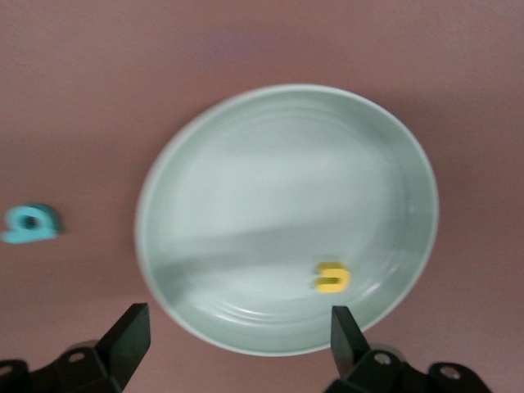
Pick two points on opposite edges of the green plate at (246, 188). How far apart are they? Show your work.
Actual span ~ 19.5 cm
Edges: (147, 283), (425, 155)
Apparent span = sqrt((425 - 147)**2 + (283 - 155)**2) = 306 px
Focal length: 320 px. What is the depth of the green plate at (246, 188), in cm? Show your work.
Depth = focal length * actual span / apparent span = 320 * 19.5 / 306 = 20.4 cm
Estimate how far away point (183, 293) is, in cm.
23.0
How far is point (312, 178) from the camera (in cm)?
21.9
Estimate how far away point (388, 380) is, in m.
0.095
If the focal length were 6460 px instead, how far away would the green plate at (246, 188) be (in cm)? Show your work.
Depth = focal length * actual span / apparent span = 6460 * 19.5 / 306 = 411.7 cm
